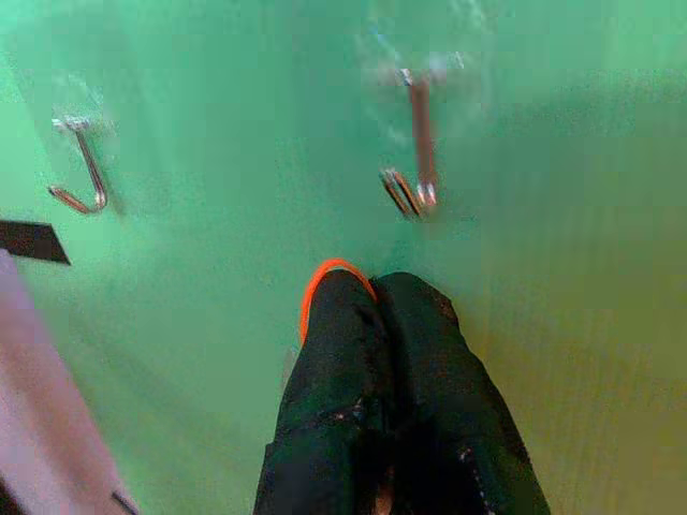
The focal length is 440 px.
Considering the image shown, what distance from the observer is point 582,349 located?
8.9 cm

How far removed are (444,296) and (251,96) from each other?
62 millimetres

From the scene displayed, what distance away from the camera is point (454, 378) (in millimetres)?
64

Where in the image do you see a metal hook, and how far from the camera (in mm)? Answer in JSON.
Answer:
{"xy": [422, 140], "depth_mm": 84}

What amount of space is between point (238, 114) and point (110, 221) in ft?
0.23

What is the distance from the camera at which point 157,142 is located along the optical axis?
11.9 centimetres

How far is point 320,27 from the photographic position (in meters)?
0.08

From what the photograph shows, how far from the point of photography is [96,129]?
0.13 meters

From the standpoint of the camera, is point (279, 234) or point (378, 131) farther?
point (279, 234)

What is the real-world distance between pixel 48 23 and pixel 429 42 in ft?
0.35

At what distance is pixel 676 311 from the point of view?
7.8 centimetres

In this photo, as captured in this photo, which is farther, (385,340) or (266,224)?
(266,224)

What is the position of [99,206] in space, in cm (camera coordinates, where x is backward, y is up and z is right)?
(-14.2, 1.5, -8.0)

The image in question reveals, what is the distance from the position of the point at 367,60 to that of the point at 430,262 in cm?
4.3

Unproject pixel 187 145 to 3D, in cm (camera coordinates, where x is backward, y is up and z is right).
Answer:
(-11.4, 2.8, -4.1)

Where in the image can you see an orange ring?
(321, 273)

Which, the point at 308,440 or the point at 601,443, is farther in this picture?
the point at 601,443

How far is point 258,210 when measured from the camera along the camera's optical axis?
11.3 centimetres

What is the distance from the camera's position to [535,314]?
0.294 ft
